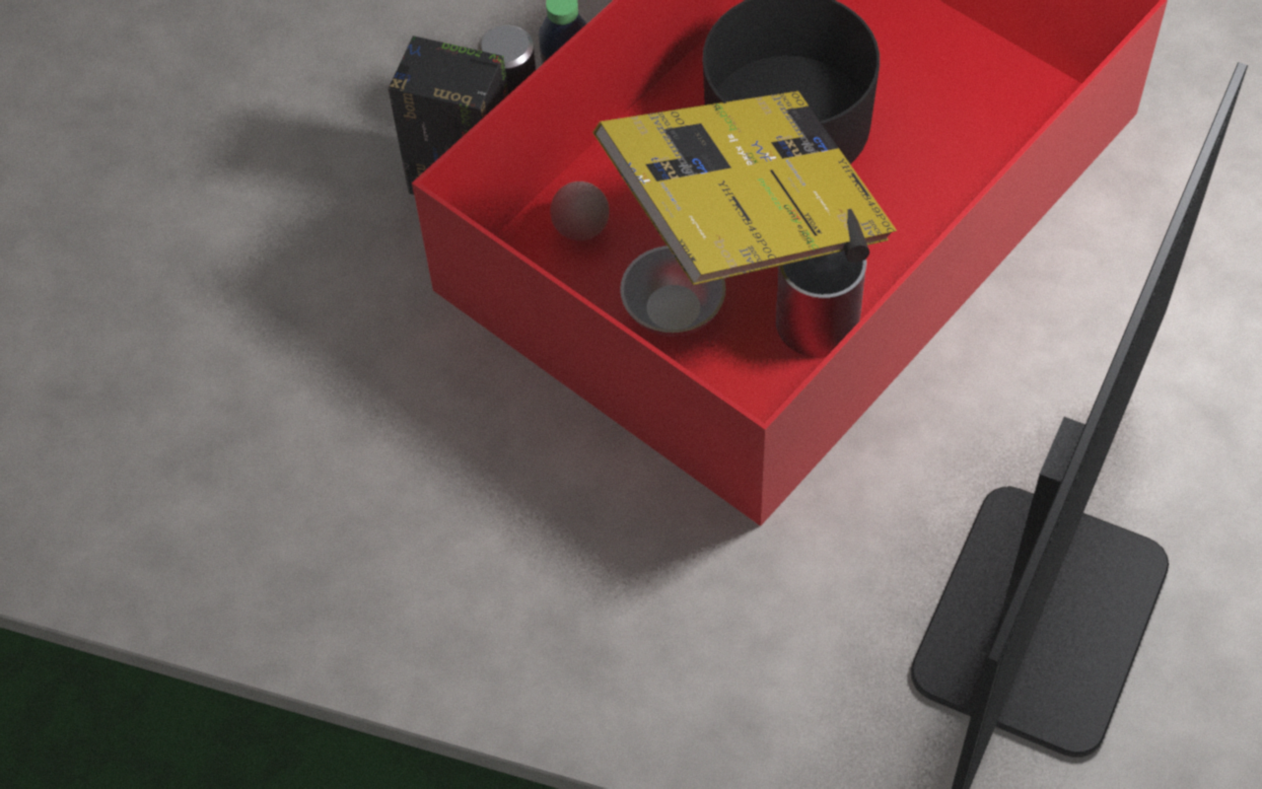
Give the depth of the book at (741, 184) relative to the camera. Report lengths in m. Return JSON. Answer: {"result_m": 1.87}
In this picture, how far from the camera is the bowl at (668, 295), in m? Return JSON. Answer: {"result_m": 2.02}
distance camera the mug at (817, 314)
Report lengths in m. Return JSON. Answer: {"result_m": 1.92}
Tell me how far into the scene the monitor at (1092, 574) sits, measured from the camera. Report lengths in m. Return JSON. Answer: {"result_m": 1.85}
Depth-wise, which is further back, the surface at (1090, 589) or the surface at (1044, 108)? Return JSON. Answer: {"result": "surface at (1044, 108)"}
